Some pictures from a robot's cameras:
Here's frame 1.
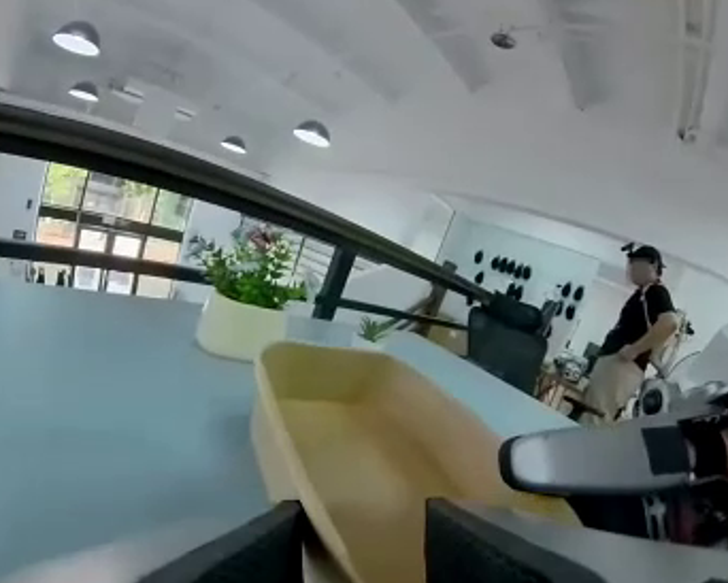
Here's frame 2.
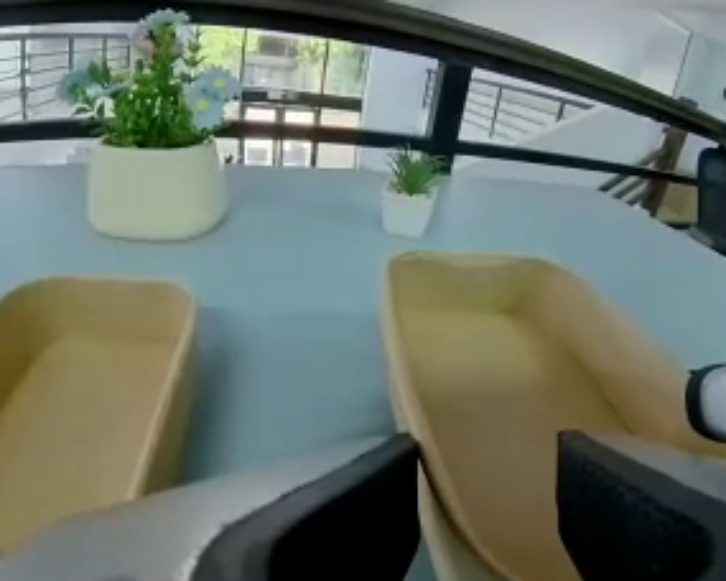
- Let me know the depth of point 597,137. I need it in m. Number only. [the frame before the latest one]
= 3.07
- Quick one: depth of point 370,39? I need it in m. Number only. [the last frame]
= 0.56
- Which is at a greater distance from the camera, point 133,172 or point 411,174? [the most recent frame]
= point 411,174
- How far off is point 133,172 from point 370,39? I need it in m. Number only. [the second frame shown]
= 0.45
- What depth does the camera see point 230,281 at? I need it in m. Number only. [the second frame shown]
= 0.30
